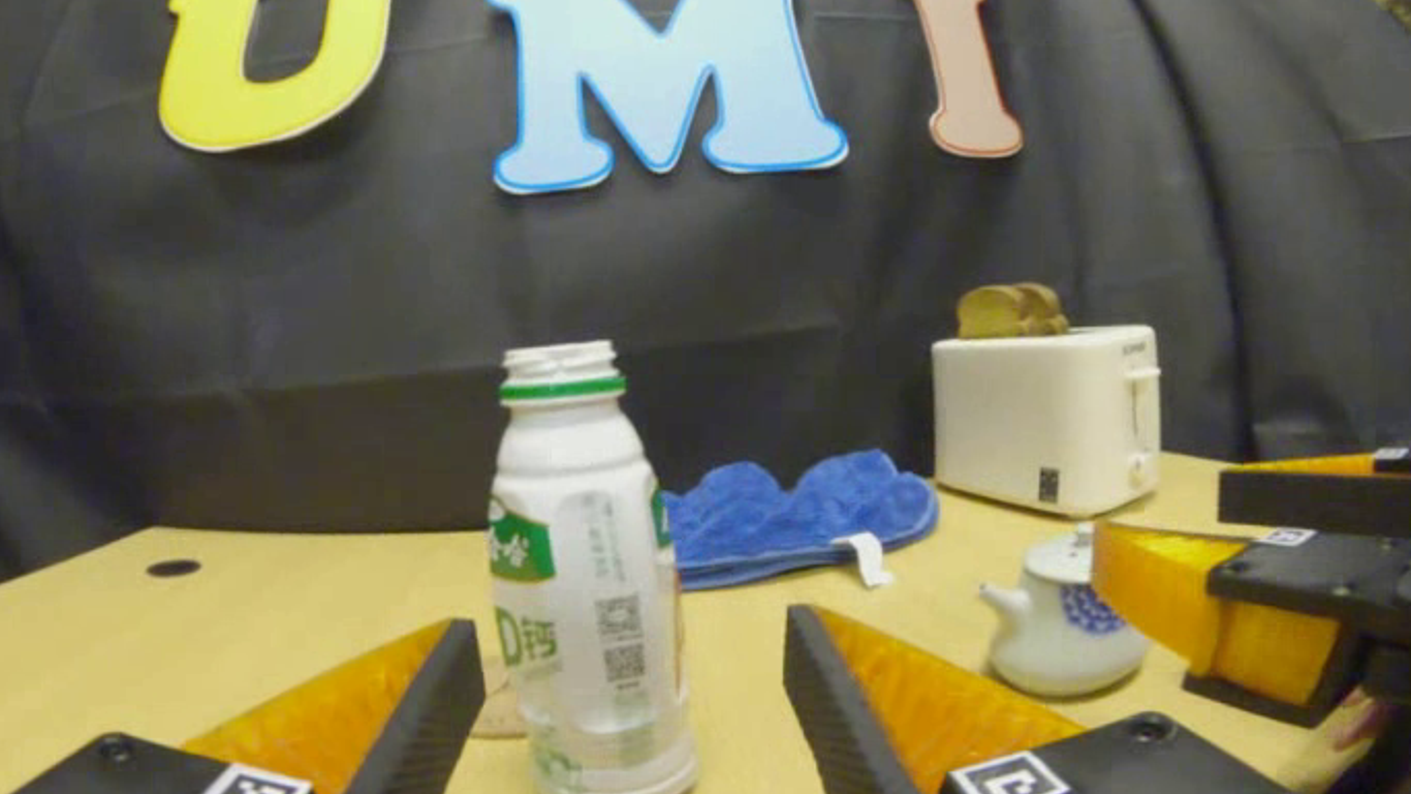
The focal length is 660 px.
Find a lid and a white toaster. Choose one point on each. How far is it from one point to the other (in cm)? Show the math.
Lid: at (546, 369), depth ≈ 20.4 cm
White toaster: at (1042, 393), depth ≈ 49.7 cm
Difference in the image plane ≈ 40.4 cm
Depth difference = 49.7 - 20.4 = 29.3 cm
Distance = √(difference in the image plane² + depth difference²) = √(40.4² + 29.3²) = 49.9 cm
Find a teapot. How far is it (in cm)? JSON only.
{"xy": [1071, 648], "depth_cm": 21.2}
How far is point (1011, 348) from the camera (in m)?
0.538
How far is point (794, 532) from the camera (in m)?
0.478
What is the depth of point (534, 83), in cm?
65.3
